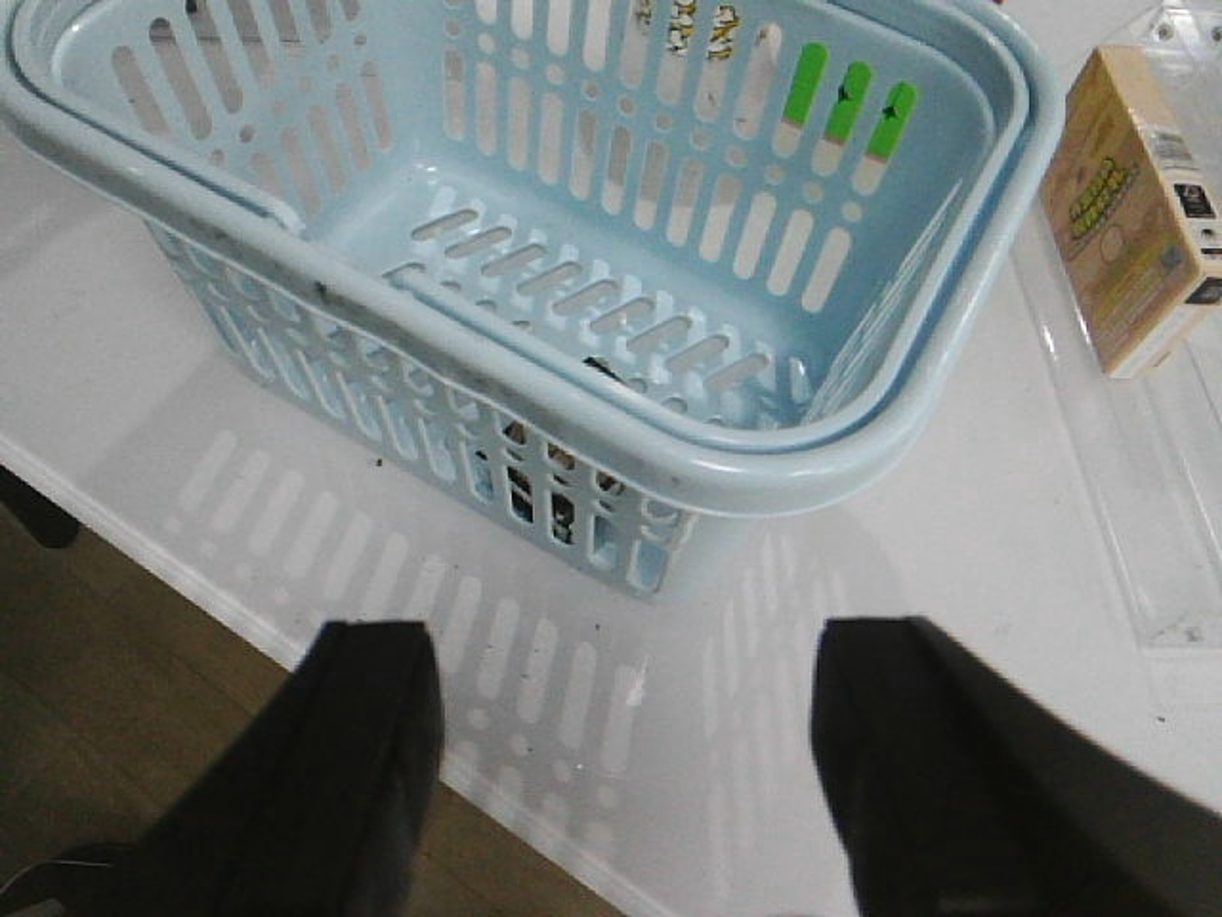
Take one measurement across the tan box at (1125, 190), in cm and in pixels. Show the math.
True size ≈ 15.3 cm
Edges: (1084, 71), (1177, 340)
Apparent size = sqrt((1177 - 1084)^2 + (340 - 71)^2) = 285 px
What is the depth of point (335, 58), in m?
0.433
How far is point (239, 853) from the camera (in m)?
0.075
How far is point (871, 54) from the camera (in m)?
0.355
